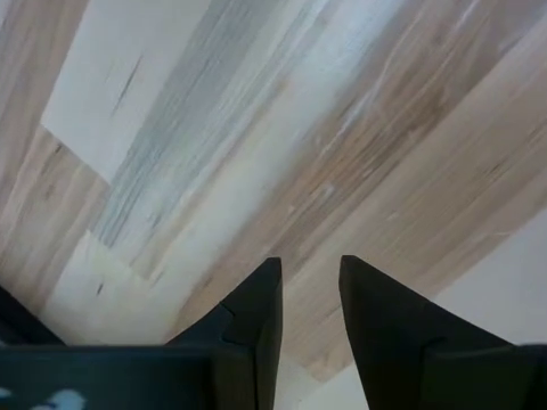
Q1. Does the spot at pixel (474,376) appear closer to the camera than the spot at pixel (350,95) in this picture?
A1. Yes

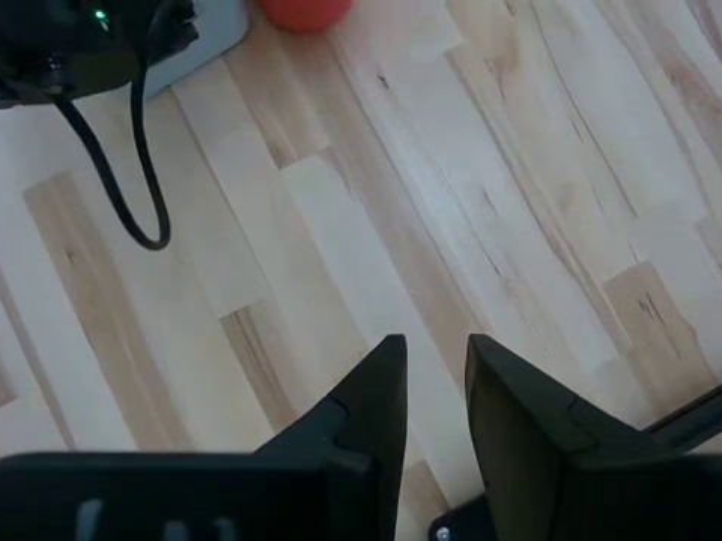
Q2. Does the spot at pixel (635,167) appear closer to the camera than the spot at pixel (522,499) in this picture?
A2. No

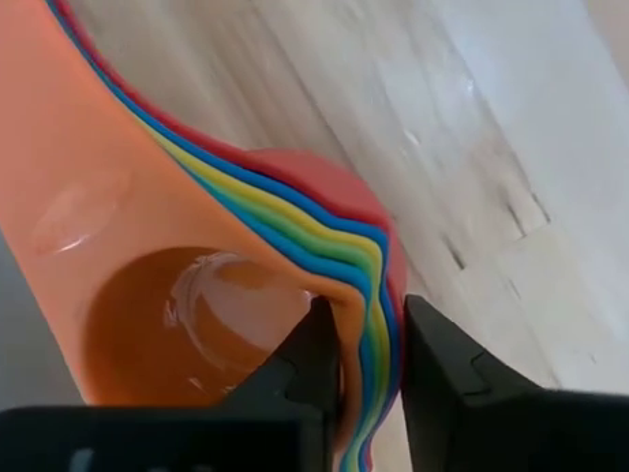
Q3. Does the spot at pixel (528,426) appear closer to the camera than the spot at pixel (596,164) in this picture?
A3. Yes

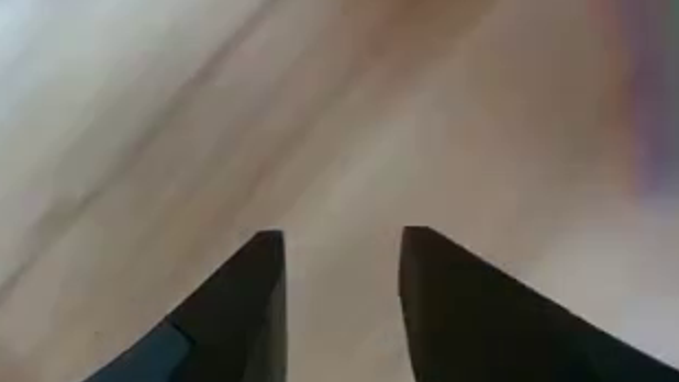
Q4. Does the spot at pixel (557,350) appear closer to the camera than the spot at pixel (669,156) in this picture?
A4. Yes

